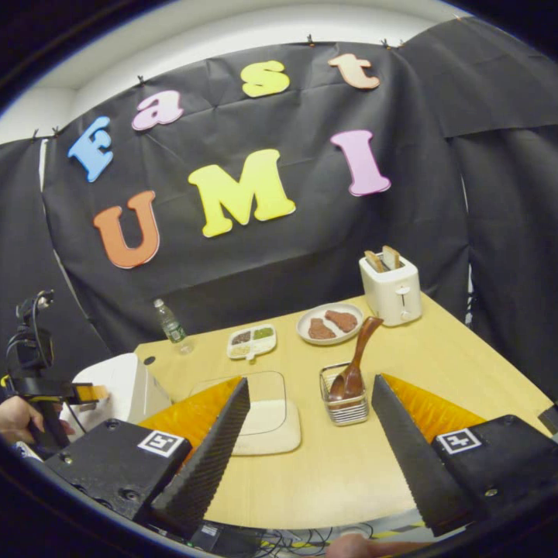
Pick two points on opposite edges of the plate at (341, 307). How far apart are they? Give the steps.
Physical size ≈ 20.5 cm
Edge pixels: (299, 334), (362, 313)
Size in the image = √((362 − 299)² + (334 − 313)²) = 66 px
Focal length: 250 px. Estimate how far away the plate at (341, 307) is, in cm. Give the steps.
Depth = focal length × physical size ÷ size in the image = 250 × 20.5 ÷ 66 = 77.7 cm
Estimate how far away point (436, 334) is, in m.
0.57
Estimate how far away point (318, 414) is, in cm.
43.4
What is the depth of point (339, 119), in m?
0.81
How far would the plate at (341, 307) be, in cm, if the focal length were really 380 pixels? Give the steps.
Depth = focal length × physical size ÷ size in the image = 380 × 20.5 ÷ 66 = 118.0 cm
